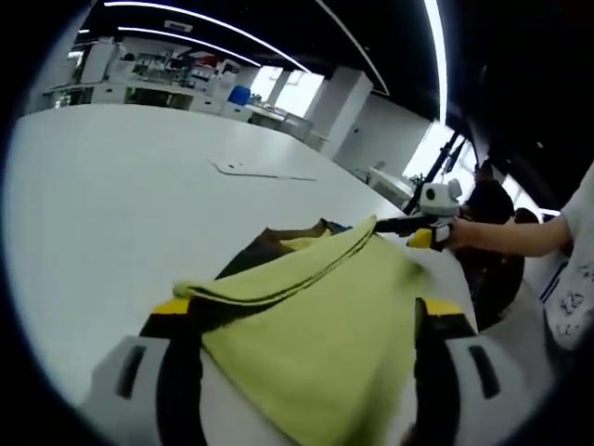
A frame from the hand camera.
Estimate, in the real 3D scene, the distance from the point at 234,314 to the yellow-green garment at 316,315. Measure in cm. 7.4 centimetres.
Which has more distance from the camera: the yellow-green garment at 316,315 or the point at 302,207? The point at 302,207.
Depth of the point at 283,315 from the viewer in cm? 14.7 centimetres.
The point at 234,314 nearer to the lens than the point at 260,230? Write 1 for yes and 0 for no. 1
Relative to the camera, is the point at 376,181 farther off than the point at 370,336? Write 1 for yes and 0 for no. 1
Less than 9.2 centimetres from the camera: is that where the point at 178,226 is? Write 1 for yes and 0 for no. 0
